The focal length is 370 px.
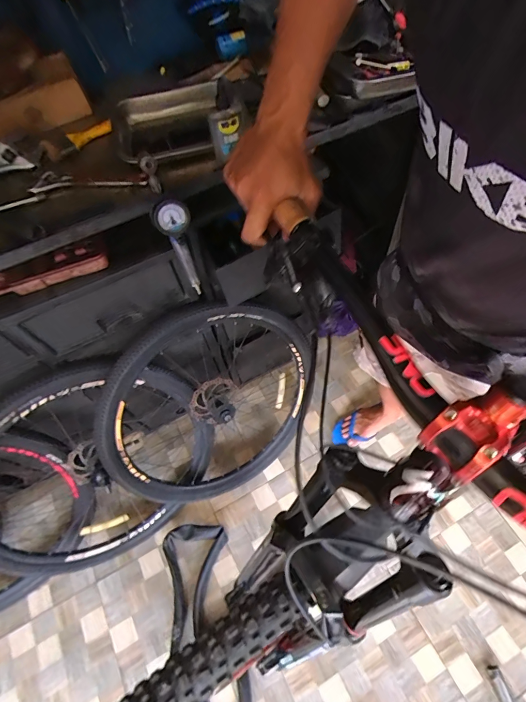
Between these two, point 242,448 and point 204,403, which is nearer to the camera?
point 204,403

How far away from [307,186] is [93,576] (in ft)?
4.23

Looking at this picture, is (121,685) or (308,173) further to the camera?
(121,685)

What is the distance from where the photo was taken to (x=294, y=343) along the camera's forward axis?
42.87 inches

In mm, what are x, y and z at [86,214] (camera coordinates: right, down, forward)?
(-311, -242, 673)

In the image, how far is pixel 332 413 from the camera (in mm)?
1340

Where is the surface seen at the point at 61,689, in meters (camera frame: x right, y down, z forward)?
(-0.553, 0.938, 1.056)

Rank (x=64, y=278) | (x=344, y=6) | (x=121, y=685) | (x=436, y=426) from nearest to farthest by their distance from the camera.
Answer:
1. (x=436, y=426)
2. (x=344, y=6)
3. (x=64, y=278)
4. (x=121, y=685)

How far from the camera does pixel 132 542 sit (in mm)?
1159

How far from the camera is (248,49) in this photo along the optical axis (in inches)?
33.20

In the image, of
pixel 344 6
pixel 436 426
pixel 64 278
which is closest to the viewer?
pixel 436 426

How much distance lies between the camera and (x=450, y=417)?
0.29 metres

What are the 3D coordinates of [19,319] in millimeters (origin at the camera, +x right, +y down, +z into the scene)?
(-463, -61, 732)

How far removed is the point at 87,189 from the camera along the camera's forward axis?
695 mm

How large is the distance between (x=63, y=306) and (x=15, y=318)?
85mm

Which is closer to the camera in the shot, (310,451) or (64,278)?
(64,278)

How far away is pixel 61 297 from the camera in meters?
0.73

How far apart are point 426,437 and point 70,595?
4.252ft

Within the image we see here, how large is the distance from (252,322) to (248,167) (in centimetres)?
60.2

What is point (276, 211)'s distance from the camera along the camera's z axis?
0.40 m

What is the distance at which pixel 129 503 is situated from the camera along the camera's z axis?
1211mm

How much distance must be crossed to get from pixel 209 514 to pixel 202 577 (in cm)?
17.9

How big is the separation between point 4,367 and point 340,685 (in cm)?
118.3
